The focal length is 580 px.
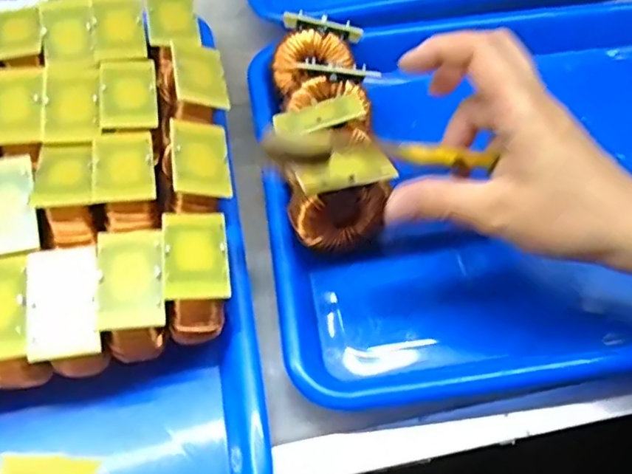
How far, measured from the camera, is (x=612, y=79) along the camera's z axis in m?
0.424

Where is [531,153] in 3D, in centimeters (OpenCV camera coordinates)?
(9.2, -3.5, 24.9)

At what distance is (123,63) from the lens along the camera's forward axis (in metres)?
0.337

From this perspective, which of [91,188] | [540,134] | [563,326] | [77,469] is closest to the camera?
[77,469]

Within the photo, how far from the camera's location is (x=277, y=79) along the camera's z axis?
370 mm

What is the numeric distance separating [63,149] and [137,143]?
0.038m

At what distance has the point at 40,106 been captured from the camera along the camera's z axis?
319 mm

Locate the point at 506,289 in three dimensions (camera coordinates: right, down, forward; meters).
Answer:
(0.108, 0.030, 0.333)

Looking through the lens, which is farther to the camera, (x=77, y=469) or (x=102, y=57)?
(x=102, y=57)

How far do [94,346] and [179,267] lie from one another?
1.99 inches

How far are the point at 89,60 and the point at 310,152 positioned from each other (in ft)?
0.534

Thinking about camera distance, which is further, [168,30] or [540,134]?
[168,30]

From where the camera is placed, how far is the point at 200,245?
0.283 meters

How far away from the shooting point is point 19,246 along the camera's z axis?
28.4cm

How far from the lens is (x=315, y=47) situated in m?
0.367

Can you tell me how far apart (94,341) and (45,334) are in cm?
2.2

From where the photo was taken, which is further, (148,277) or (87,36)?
(87,36)

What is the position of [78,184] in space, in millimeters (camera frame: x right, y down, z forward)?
(-119, -26, 293)

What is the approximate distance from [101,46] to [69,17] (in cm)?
2.9

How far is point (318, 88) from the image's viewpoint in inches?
13.32

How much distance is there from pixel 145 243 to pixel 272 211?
0.253ft

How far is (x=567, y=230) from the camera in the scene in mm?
248

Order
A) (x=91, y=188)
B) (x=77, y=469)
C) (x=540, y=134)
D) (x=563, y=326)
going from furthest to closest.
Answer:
(x=563, y=326) > (x=91, y=188) > (x=540, y=134) > (x=77, y=469)
